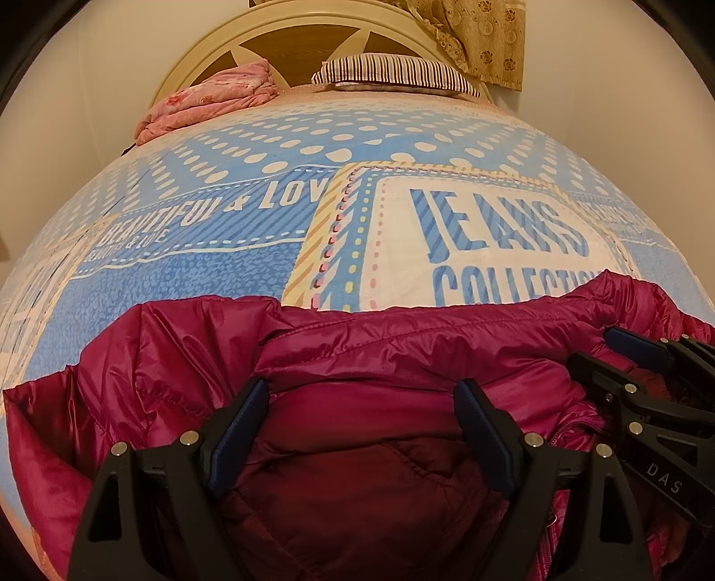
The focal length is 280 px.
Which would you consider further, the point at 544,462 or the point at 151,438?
the point at 151,438

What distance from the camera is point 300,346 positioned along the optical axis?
4.10 inches

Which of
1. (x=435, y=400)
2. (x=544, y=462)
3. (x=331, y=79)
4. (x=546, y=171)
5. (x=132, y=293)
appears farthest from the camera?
(x=331, y=79)

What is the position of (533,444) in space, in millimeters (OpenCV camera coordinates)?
(51, 40, 62)

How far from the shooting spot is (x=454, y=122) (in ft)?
1.414

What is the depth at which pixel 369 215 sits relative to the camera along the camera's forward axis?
19.4 centimetres

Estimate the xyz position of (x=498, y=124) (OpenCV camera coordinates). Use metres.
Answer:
(0.330, -0.434, 0.483)

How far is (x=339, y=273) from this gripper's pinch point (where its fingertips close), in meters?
0.060

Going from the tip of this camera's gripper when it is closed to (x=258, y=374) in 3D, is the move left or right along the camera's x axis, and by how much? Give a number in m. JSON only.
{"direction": "left", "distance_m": 0.040}

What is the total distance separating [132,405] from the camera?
8.0 centimetres

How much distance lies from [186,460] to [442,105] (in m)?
0.851

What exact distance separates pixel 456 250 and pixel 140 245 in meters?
0.259

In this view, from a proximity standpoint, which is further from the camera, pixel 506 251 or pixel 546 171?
pixel 546 171

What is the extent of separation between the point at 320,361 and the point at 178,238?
17.3cm

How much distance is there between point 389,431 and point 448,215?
167 millimetres

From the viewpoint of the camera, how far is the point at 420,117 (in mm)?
439

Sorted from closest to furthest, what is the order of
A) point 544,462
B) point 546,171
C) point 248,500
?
1. point 544,462
2. point 248,500
3. point 546,171

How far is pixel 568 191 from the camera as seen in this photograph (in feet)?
0.855

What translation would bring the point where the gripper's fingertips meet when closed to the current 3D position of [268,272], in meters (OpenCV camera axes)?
(-0.053, -0.056, 0.026)

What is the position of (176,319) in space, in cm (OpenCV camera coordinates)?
(-7.9, 0.5, 10.0)

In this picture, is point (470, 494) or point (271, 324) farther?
point (271, 324)

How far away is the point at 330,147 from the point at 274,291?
0.805 feet

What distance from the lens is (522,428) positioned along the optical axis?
94 millimetres

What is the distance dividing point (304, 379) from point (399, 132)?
1.274ft

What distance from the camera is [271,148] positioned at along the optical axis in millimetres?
315

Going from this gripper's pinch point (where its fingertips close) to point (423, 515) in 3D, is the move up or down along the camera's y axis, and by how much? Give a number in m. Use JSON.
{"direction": "down", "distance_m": 0.035}

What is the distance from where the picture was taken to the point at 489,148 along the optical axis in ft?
1.081
